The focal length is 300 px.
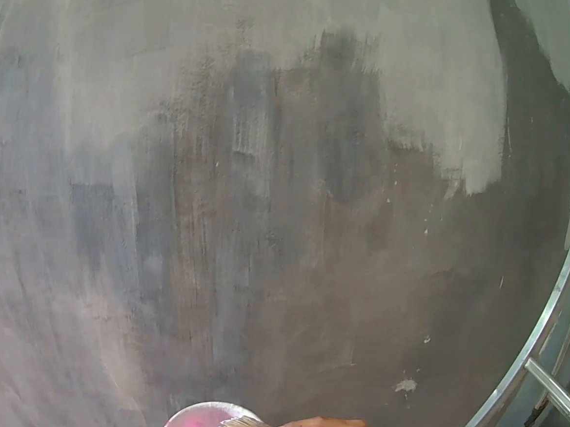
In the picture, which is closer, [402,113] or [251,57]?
[251,57]

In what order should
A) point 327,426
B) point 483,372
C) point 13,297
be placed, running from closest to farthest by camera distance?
point 327,426, point 13,297, point 483,372

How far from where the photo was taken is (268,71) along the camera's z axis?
41.3cm

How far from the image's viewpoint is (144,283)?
0.440 m

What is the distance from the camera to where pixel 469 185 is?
546 mm

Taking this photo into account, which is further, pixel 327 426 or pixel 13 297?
pixel 13 297

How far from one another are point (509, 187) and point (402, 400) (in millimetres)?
632

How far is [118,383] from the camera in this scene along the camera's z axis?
463mm

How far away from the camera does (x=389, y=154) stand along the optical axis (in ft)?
1.606

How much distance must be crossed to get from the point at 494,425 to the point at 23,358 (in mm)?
1978

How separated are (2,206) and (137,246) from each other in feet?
0.891

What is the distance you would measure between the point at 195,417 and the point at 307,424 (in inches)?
6.75

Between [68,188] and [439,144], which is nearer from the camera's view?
[68,188]

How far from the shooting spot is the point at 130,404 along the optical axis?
479 millimetres

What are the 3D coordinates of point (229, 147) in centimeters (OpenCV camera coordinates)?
(-7.8, -9.6, 42.6)

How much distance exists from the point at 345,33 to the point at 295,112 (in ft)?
0.549

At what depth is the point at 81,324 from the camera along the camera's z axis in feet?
1.397

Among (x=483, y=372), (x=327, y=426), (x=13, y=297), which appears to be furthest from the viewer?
(x=483, y=372)

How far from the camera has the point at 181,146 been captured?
1.335 ft

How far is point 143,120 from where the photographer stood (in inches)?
15.13

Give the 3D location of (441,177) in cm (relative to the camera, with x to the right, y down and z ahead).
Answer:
(30.3, -7.9, 52.4)

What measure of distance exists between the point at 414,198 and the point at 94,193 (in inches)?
21.32

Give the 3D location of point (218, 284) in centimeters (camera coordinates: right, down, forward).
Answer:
(-10.8, 11.5, 47.1)
